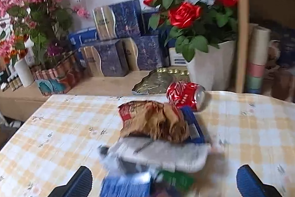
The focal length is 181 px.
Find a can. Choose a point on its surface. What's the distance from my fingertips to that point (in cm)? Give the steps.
Where the fingertips would meet: at (166, 167), depth: about 12.9 cm
Can: at (186, 95), depth: about 47.8 cm
Forward = object depth - fingertip depth = 47.8 - 12.9 = 34.9 cm
Right of the fingertips: about 5.7 cm
Down from the fingertips: about -9.7 cm
Distance = sqrt(forward^2 + right^2 + down^2) = sqrt(34.9^2 + 5.7^2 + (-9.7)^2) = 36.7 cm
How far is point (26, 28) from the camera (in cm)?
66.6
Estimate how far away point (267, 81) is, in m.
0.598
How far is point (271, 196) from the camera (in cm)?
7.3
